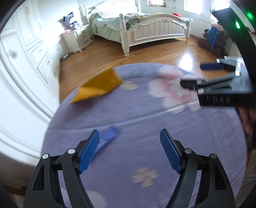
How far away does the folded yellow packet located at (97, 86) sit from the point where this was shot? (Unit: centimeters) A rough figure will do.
23 cm.
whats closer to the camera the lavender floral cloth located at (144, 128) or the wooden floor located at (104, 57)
The lavender floral cloth.
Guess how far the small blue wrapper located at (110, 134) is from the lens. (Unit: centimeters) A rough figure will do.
19 cm.
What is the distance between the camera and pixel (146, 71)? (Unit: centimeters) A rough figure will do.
27 cm.
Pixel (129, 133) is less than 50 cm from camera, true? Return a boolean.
True
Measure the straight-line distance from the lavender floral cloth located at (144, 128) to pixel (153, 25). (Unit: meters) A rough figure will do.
1.76 m.
